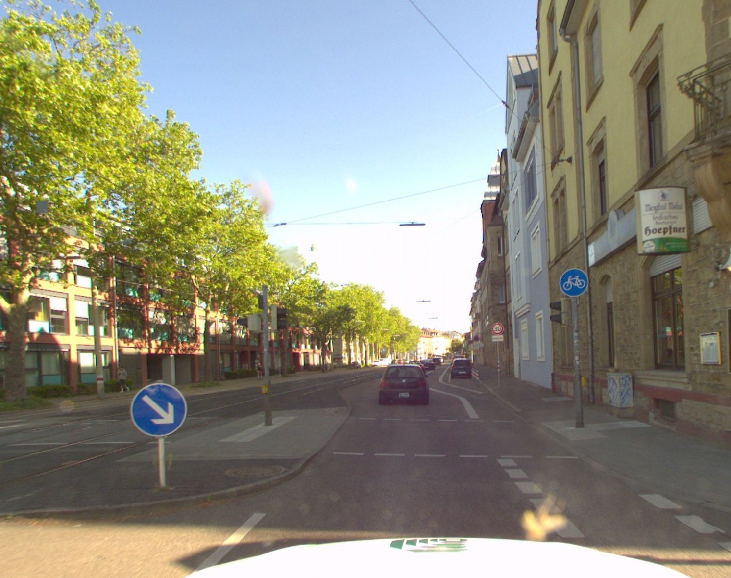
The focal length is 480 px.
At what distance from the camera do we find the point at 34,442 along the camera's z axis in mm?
10546

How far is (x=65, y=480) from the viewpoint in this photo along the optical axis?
6539mm

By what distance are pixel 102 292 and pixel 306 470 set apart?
3421 centimetres

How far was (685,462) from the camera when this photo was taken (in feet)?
19.3

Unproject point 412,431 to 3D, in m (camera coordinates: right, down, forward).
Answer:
(1.03, 3.02, 9.83)

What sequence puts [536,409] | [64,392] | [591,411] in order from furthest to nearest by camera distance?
[64,392] → [536,409] → [591,411]

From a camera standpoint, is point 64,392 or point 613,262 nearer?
point 613,262

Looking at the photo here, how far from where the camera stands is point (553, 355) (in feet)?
59.6

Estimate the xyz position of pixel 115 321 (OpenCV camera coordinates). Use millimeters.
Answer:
(-17910, 2617, 37241)

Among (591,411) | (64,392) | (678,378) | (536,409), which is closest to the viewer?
(678,378)

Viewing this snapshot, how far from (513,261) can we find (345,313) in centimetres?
4110

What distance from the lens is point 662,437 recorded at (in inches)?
297

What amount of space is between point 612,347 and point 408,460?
8.04m

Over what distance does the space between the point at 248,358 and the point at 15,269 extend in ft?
107

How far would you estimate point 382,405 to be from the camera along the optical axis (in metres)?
15.6

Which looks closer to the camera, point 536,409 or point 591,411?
point 591,411

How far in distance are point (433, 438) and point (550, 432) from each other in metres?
2.57

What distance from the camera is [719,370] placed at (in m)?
6.75

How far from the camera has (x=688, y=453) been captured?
20.6ft

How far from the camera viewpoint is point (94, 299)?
29.5 meters

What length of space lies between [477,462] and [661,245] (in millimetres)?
4651

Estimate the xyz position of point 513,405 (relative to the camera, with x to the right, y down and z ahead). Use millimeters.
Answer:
(4759, 3650, 14337)

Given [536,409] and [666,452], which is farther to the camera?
[536,409]
